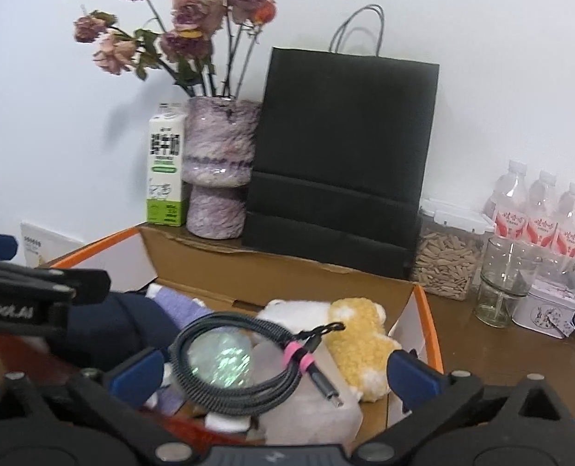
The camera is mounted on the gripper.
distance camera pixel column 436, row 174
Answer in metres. Around 0.533 metres.
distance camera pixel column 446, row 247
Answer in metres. Around 0.451 metres.
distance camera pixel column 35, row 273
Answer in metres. Around 0.113 metres.
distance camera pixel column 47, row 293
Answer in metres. Around 0.101 metres.
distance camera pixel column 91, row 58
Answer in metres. Around 0.722 metres.
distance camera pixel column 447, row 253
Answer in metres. Around 0.453 metres.
